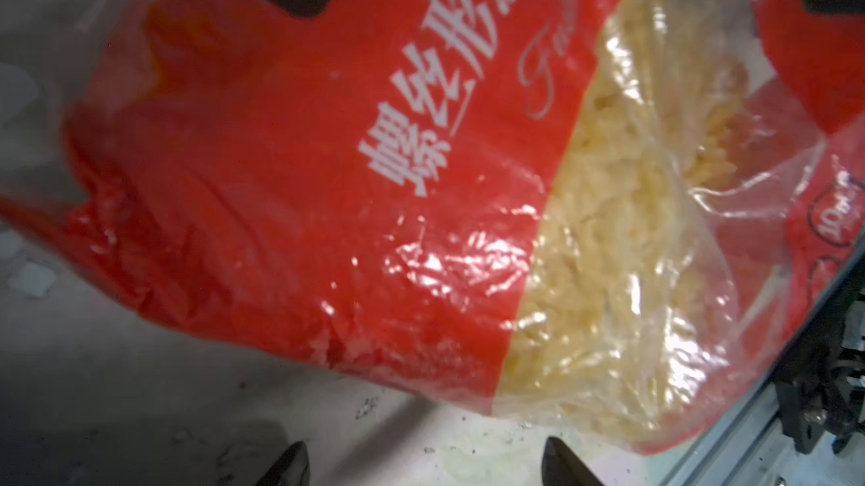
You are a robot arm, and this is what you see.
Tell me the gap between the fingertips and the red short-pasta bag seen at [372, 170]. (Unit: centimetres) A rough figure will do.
roughly 7 cm
